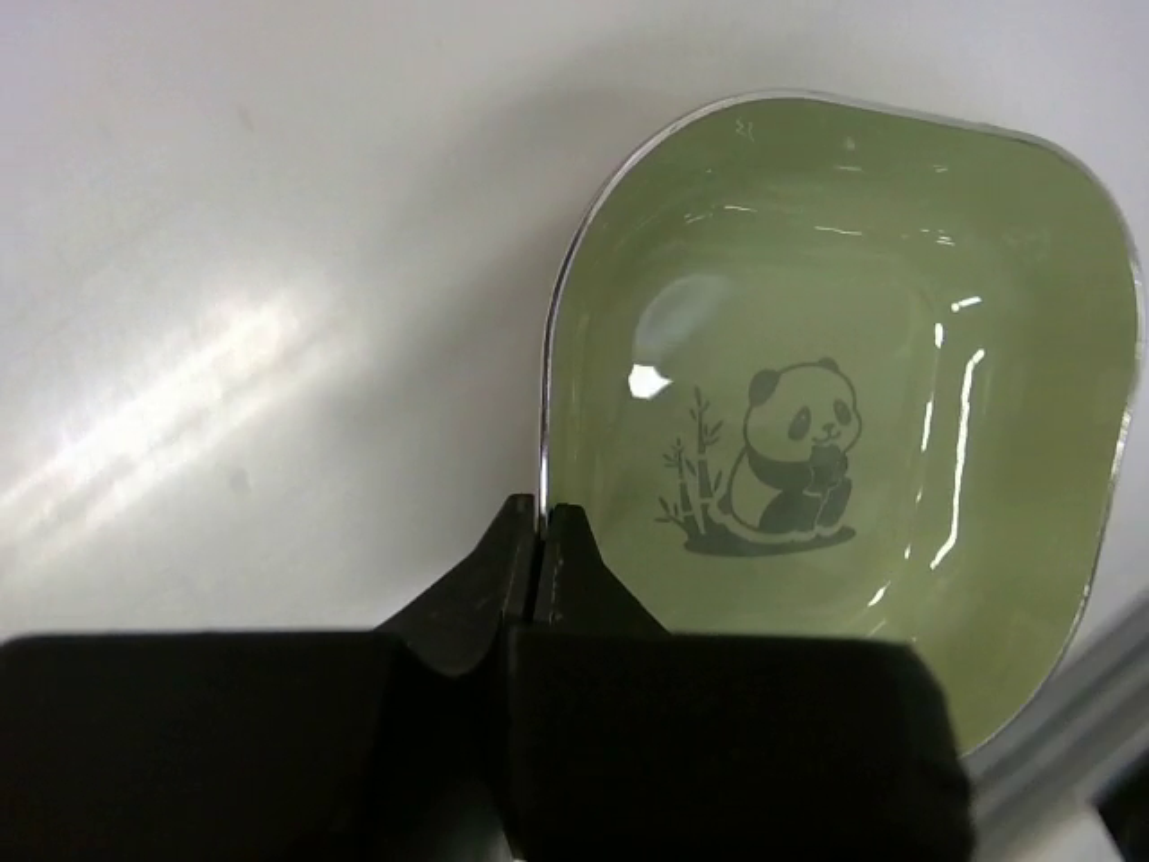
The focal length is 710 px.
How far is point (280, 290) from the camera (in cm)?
14.1
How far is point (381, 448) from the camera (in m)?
0.152
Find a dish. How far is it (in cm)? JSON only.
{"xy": [844, 331], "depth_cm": 16.8}
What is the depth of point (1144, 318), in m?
0.155
